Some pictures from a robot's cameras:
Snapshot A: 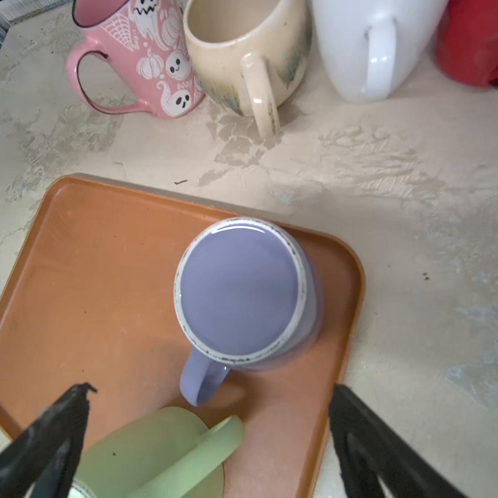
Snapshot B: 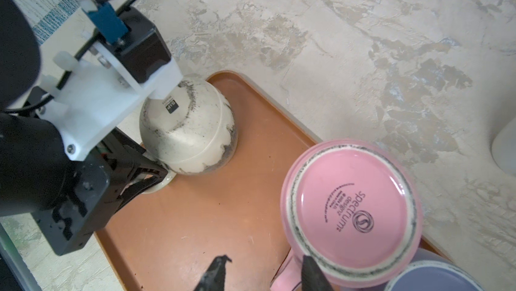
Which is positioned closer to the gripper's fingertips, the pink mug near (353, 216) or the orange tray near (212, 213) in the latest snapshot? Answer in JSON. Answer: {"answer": "pink mug"}
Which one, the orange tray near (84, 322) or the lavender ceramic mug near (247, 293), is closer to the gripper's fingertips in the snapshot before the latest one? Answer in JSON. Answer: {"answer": "lavender ceramic mug"}
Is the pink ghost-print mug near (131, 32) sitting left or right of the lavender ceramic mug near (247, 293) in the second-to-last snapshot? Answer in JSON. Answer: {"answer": "left"}
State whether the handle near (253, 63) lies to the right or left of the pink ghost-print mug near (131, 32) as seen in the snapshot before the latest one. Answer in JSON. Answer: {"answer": "right"}
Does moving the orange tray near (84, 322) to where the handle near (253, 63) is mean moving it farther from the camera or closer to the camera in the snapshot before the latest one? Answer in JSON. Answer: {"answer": "closer"}
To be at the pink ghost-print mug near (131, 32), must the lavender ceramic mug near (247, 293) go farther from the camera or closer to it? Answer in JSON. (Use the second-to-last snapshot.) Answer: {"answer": "farther"}
